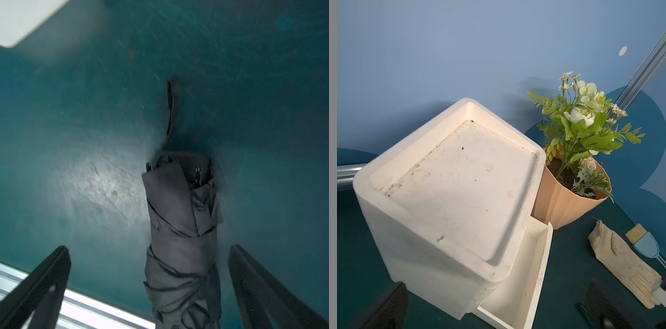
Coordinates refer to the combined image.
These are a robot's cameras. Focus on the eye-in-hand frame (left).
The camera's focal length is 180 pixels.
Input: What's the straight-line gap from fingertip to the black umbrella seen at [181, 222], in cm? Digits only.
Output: 5.8
